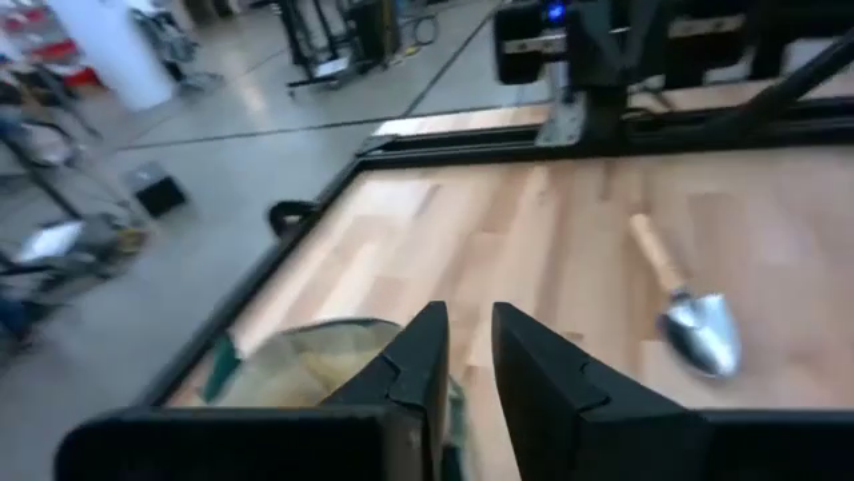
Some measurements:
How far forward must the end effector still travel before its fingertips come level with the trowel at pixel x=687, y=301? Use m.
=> 0.207 meters
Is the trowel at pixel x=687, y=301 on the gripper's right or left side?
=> Right
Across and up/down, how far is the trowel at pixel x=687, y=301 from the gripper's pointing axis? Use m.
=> Right by 0.192 meters and down by 0.102 meters
